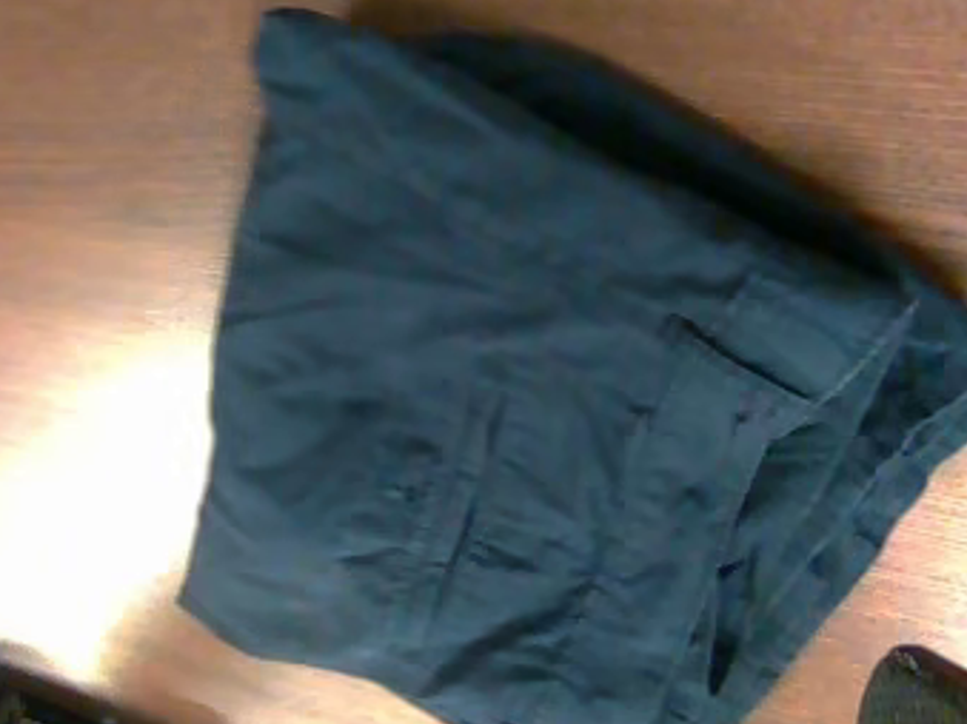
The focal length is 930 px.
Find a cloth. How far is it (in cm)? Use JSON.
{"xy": [603, 389], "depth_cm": 32.1}
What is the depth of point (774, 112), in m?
0.30
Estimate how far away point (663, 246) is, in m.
0.28
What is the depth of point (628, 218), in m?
0.28
